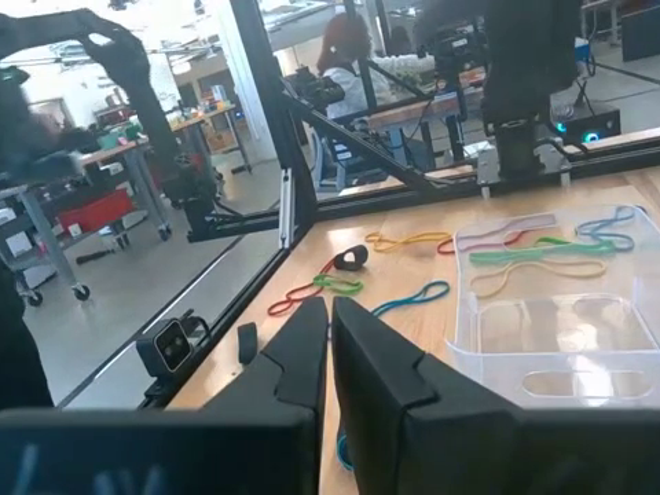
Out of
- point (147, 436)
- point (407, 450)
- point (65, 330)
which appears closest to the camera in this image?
point (147, 436)

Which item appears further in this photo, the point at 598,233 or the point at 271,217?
the point at 271,217

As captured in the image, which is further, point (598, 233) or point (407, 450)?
point (598, 233)

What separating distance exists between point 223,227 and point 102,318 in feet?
6.161

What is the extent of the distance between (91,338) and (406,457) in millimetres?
2466

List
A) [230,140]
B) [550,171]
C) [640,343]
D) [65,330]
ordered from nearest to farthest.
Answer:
[640,343]
[550,171]
[65,330]
[230,140]

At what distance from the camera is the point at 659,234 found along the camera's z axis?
0.484 m

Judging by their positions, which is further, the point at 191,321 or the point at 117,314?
the point at 117,314

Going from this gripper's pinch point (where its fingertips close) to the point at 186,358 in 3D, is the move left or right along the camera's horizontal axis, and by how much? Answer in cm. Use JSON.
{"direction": "left", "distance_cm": 15.3}

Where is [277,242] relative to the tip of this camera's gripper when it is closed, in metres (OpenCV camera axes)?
(-0.108, -0.028, 0.779)

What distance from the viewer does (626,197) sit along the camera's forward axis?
58.3cm

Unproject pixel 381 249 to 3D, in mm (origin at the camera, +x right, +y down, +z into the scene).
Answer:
(70, 3, 631)

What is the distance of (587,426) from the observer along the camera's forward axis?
36mm

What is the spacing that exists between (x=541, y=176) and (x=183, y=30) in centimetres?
436.4

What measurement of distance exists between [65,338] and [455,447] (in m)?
2.656

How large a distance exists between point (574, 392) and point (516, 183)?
442 millimetres

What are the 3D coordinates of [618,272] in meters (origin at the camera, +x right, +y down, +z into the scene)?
(0.265, 0.024, 0.437)

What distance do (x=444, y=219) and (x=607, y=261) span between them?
24.4cm

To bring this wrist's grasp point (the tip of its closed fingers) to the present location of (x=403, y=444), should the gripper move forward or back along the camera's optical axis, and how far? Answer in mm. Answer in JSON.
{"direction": "back", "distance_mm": 45}

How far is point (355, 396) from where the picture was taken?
7.8 centimetres

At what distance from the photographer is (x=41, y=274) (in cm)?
336.1

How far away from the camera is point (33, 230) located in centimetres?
304.8

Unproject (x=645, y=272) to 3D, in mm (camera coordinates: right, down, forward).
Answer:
(283, 23, 427)

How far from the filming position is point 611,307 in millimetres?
392

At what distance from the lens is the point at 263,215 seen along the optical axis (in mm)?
873

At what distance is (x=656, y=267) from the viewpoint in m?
0.433

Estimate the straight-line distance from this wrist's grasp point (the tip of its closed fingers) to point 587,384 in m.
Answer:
0.274
